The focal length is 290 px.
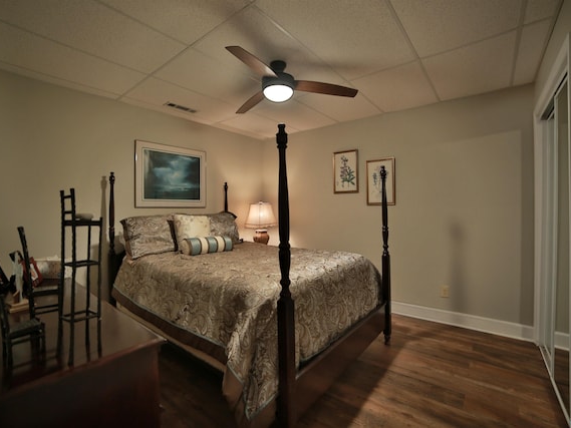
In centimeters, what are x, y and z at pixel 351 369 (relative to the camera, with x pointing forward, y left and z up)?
(229, -52, -123)

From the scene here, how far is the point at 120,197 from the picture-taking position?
10.0 feet

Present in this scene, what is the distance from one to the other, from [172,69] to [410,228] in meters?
2.98

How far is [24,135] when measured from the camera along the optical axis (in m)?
2.40

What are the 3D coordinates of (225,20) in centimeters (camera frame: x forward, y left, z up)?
(178, 38, 121)

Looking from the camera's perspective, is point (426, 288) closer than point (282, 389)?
No

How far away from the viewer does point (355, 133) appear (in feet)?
12.5

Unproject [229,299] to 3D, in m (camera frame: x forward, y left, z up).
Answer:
(1.72, 0.34, -0.52)

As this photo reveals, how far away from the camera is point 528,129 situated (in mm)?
2776

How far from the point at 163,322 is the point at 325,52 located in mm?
2363

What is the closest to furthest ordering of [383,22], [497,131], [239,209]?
1. [383,22]
2. [497,131]
3. [239,209]

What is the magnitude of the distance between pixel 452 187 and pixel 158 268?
3.07 metres

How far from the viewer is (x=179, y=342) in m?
1.97

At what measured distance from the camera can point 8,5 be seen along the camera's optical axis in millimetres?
1579

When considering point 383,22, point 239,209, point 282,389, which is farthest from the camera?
point 239,209

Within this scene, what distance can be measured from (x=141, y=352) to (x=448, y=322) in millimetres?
3244

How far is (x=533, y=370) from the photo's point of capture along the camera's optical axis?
7.47ft

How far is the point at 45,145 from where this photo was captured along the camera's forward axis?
252 cm

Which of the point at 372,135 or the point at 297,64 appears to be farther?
the point at 372,135

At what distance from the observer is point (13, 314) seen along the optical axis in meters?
1.26

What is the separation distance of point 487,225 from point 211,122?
3.43m

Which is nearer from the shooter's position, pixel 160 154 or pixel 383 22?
pixel 383 22

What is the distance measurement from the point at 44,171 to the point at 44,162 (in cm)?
8
